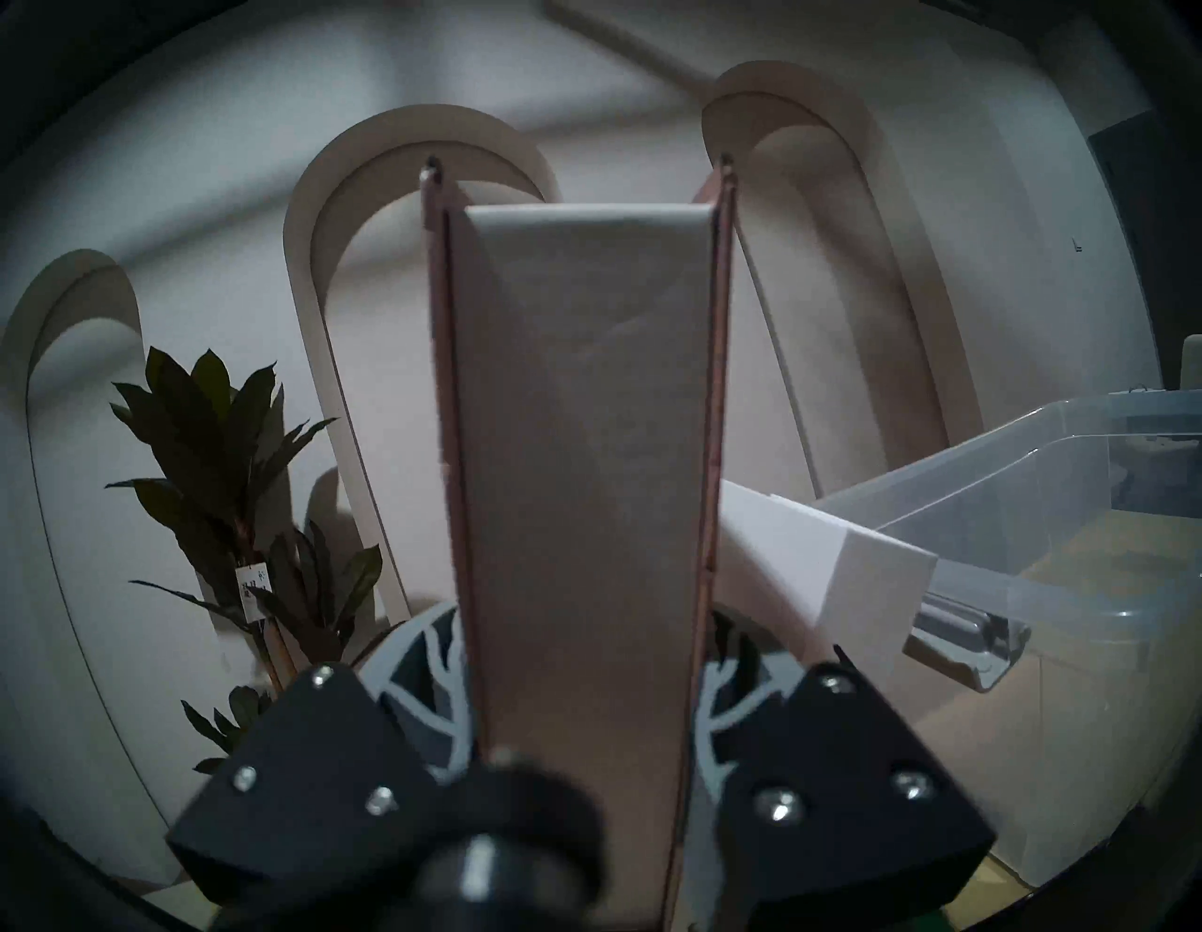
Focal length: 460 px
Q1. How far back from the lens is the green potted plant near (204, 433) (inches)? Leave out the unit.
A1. 33.9

